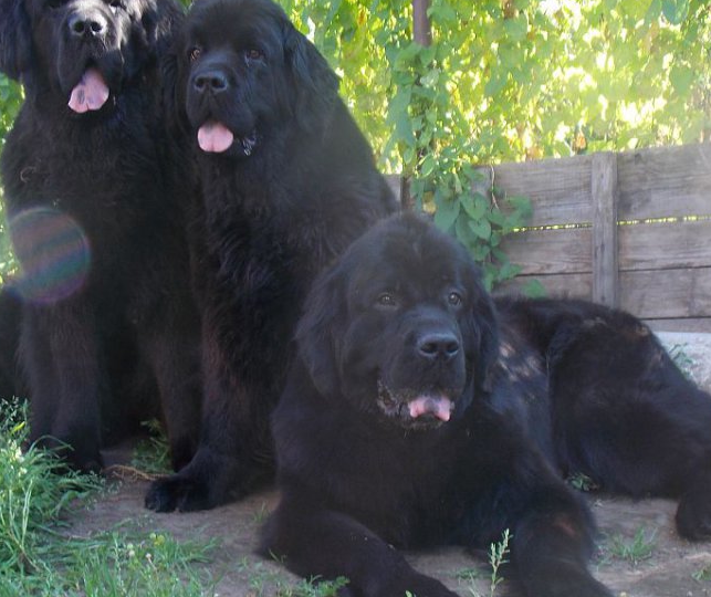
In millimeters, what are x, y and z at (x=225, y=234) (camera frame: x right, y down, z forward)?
(-384, -187, 2924)

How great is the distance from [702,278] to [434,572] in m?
2.45

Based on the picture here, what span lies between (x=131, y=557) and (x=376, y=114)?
11.6 ft

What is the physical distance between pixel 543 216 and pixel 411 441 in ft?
7.86

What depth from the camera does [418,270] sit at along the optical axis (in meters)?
2.39

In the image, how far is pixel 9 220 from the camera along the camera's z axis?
3.12m

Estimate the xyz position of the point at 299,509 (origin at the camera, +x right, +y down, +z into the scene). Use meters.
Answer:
(-0.13, 0.50, 2.35)

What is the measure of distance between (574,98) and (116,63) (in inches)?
108

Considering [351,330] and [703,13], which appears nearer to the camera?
[351,330]

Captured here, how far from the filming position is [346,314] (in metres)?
2.44

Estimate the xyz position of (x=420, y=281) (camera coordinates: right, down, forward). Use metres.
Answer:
(0.16, -0.04, 2.39)

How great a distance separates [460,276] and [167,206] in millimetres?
1111

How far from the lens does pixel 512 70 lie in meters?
4.68

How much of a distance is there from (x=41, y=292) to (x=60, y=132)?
1.62 ft

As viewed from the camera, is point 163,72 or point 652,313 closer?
point 163,72

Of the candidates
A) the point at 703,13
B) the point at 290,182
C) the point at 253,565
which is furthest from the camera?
the point at 703,13

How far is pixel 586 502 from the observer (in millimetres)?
2404

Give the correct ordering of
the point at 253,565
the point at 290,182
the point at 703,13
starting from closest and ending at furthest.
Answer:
the point at 253,565, the point at 290,182, the point at 703,13

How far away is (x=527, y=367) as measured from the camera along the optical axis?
3.06 m

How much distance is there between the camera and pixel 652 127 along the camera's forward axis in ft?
16.5

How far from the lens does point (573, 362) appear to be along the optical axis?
125 inches

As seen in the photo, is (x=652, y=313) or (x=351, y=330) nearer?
(x=351, y=330)

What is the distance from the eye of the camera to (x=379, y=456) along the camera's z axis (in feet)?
7.99
